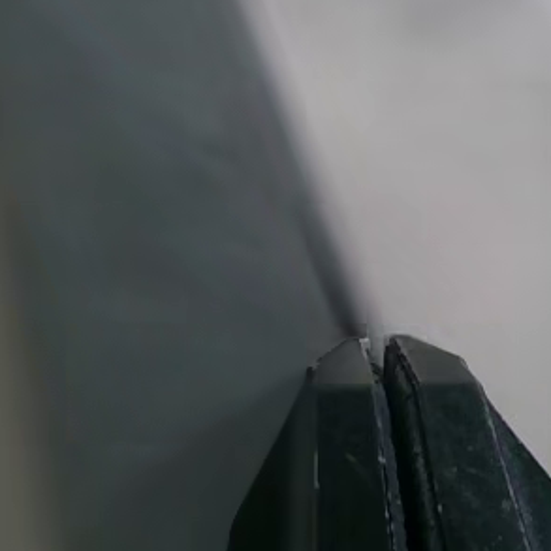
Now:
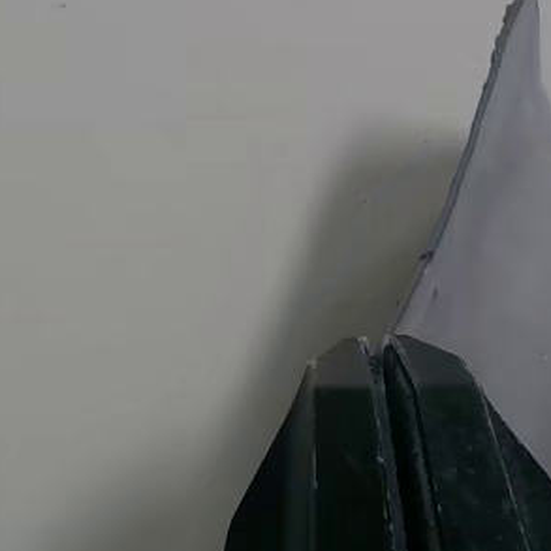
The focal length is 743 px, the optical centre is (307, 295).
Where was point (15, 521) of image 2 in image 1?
out of view
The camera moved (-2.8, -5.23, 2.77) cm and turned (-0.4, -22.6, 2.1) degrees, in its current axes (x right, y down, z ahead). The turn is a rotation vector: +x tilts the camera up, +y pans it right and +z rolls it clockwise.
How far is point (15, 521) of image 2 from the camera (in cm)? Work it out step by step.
Match in image 1: out of view, so can't triangulate
Depth ≈ 12.9 cm
